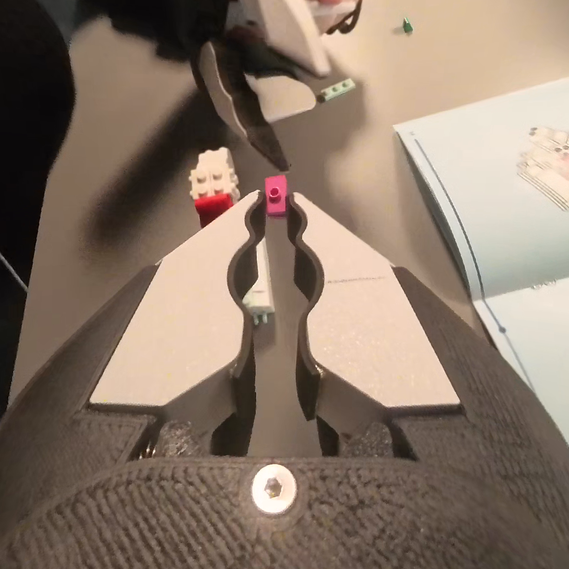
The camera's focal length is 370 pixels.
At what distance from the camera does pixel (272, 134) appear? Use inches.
~7.2 in
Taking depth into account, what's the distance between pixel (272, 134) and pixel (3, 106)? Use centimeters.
~21.3 cm
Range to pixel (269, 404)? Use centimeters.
~21.2 cm
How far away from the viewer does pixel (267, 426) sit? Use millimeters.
~209 mm
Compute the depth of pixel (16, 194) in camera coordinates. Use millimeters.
~270 mm
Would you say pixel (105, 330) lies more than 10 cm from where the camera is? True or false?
false
